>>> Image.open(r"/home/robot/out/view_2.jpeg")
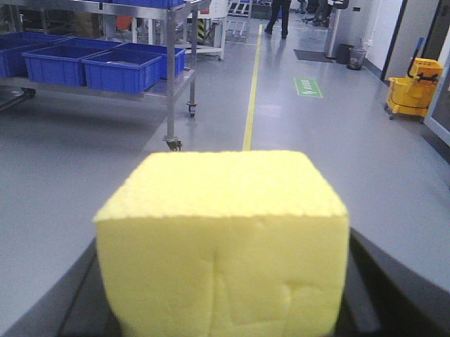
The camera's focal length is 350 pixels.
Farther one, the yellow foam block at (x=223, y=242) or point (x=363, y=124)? point (x=363, y=124)
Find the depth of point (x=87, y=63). 2.00 m
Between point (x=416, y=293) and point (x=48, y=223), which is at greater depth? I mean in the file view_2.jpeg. point (x=48, y=223)
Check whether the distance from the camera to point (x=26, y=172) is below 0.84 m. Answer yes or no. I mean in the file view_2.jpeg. no
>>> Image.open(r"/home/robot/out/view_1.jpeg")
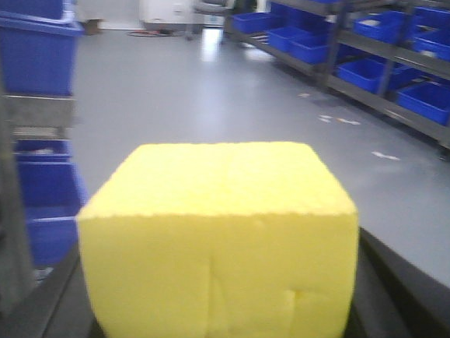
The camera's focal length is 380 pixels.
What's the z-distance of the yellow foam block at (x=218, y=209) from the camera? 0.07 m
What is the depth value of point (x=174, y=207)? 0.07 m
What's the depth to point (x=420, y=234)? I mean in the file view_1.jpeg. 1.74 m
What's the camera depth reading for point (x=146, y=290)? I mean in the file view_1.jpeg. 0.08 m
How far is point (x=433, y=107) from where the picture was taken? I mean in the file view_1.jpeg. 2.62 m
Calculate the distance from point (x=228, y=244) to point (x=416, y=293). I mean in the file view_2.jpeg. 0.04 m
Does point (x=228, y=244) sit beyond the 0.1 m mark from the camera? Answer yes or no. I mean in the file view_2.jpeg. no
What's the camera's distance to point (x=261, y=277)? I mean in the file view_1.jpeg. 0.08 m
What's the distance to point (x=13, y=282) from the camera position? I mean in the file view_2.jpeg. 1.28 m
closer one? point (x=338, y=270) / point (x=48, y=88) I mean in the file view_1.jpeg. point (x=338, y=270)
